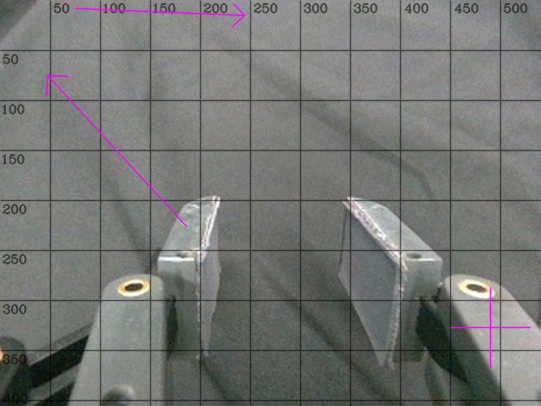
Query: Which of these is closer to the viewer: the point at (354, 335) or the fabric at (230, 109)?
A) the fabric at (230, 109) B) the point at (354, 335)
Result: B
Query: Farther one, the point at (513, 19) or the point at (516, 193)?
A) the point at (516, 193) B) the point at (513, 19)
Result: B
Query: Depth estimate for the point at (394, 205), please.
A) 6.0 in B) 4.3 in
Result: A
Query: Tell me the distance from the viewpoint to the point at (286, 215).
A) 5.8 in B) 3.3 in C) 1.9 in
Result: A
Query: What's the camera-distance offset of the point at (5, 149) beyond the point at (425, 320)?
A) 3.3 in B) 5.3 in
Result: A
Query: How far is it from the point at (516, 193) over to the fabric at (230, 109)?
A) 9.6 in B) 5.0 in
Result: B
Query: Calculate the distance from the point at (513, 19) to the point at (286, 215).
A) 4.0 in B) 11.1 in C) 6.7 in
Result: C
